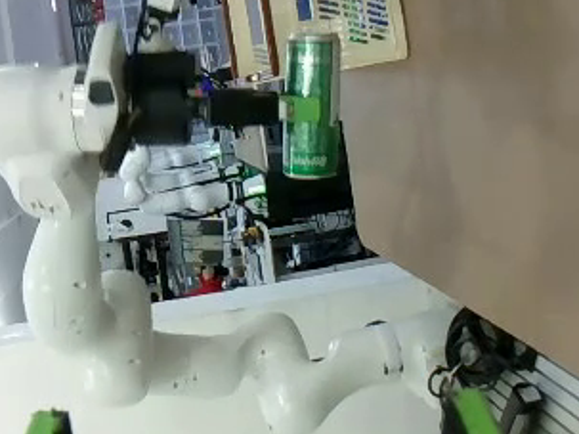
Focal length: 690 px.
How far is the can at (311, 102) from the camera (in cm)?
62.9
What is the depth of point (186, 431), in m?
2.15
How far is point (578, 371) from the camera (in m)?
0.60
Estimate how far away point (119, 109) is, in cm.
62.1
